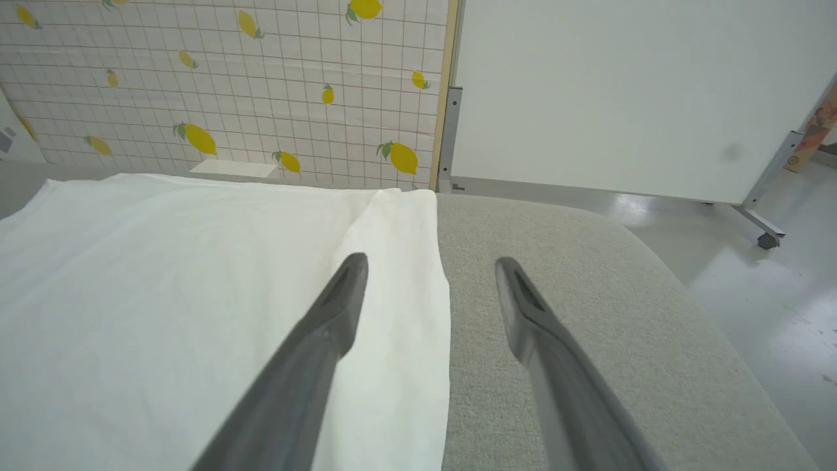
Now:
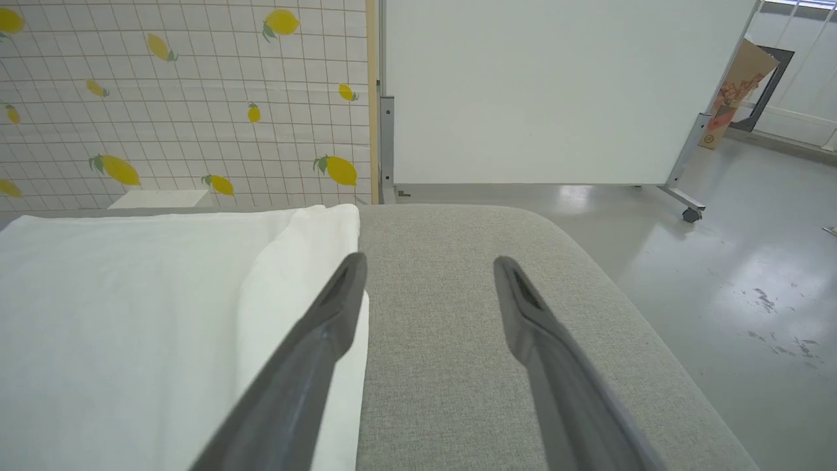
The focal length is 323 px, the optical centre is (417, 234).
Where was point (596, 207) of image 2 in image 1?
[658, 220]
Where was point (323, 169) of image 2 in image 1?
[386, 154]
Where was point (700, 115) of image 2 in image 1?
[791, 133]
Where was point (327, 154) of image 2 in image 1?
[392, 141]
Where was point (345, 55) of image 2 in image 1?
[422, 42]
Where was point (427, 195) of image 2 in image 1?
[482, 191]
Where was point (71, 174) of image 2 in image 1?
[156, 139]
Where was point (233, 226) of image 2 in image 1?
[316, 201]
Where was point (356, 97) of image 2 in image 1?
[427, 85]
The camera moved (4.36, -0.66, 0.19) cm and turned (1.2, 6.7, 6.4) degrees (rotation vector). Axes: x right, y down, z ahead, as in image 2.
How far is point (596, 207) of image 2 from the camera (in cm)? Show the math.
Match in image 1: (658, 220)
Lens distortion: small
Without the rotation = (658, 220) rotated by (-1.2, -6.7, -6.4) degrees = (601, 205)
Parallax in x = 601 - 596 = 5 px, too small to triangulate
Depth ≈ 127.1 cm
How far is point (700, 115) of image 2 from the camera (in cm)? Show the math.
Match in image 1: (791, 133)
Lens distortion: too large to triangulate
Depth ≈ 113.7 cm
